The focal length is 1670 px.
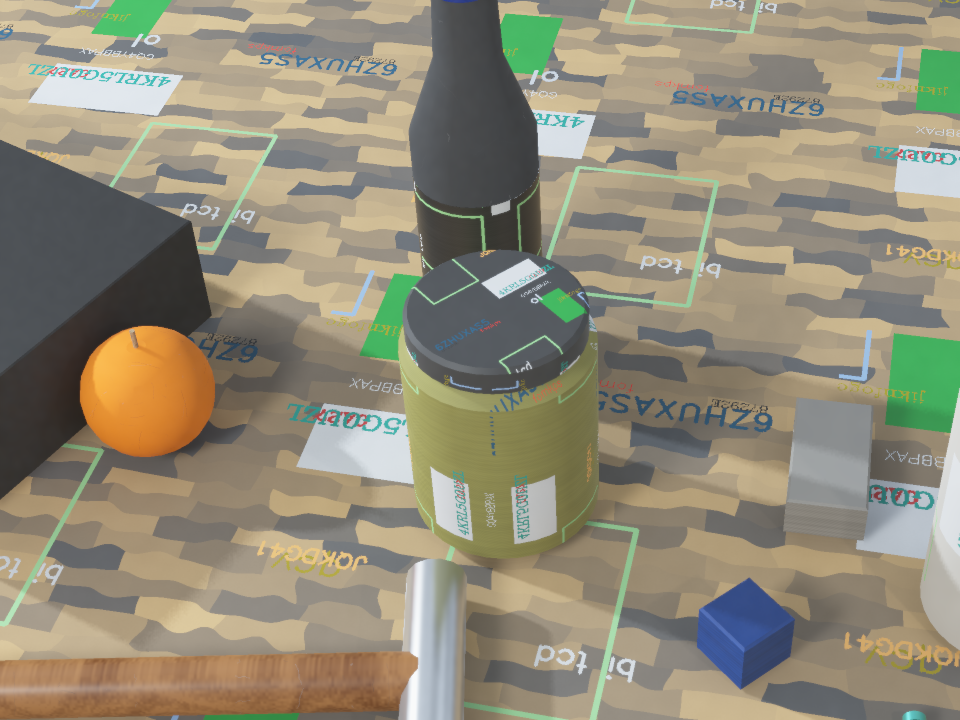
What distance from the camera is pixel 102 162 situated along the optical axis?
3.301ft

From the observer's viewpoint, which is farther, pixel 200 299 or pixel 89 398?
pixel 200 299

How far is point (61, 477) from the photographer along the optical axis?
81.8 cm

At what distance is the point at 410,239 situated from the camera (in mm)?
937

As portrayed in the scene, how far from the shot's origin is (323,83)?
1.05 m

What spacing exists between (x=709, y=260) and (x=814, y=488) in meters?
0.19

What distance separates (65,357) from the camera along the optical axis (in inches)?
31.89

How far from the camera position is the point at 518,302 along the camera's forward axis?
71.2cm

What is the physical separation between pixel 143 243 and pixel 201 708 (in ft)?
0.84

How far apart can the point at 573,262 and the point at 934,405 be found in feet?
0.69

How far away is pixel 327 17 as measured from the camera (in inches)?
43.78

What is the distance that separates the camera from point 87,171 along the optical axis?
1.00 metres

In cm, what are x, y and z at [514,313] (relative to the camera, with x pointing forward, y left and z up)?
(70.7, -1.5, 2.0)

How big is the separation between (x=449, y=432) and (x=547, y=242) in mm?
245

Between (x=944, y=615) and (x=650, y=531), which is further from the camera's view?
(x=650, y=531)

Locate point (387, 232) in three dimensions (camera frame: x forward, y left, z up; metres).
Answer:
(0.943, 0.052, 0.072)
